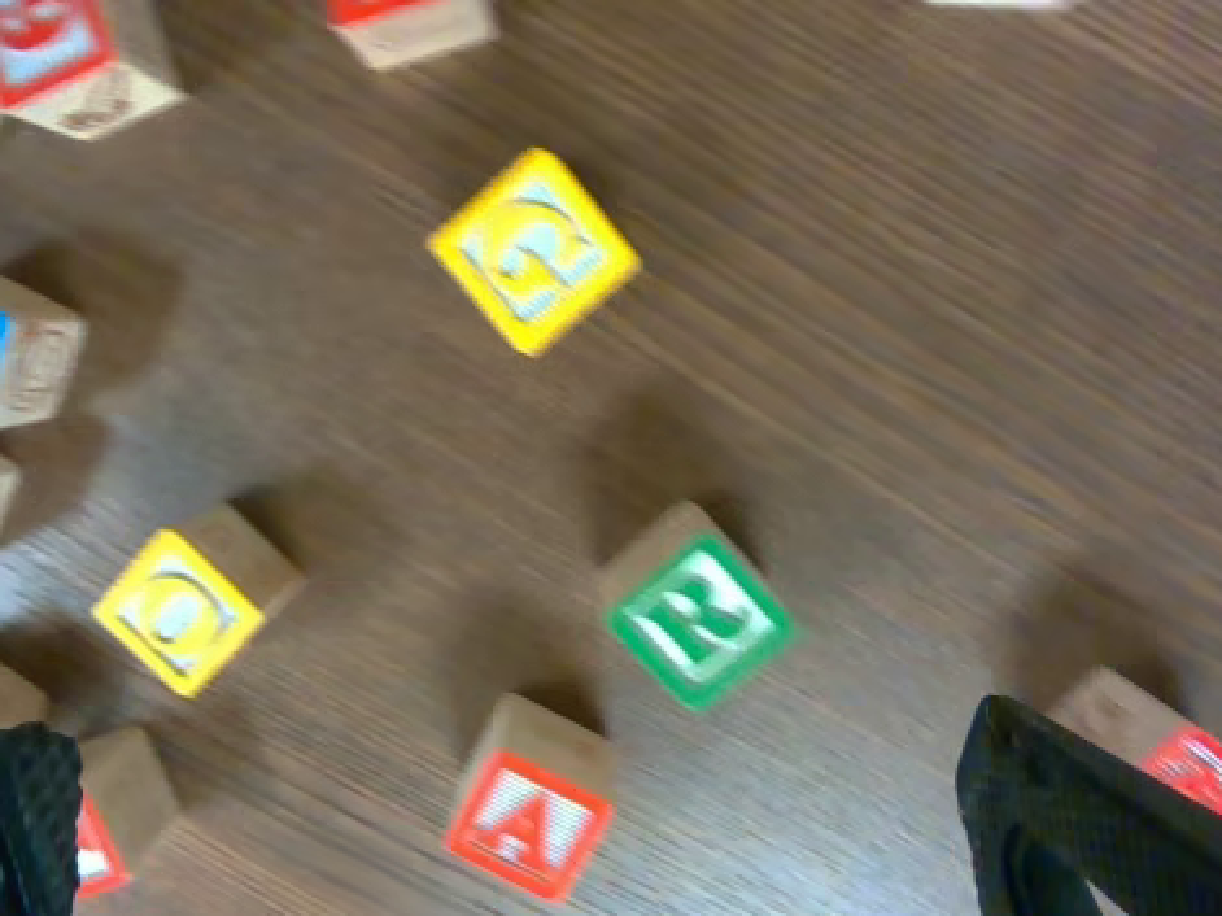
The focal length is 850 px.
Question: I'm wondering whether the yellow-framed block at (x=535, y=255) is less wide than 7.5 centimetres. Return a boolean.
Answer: True

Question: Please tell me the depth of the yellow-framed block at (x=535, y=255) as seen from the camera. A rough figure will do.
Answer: That's 17 centimetres.

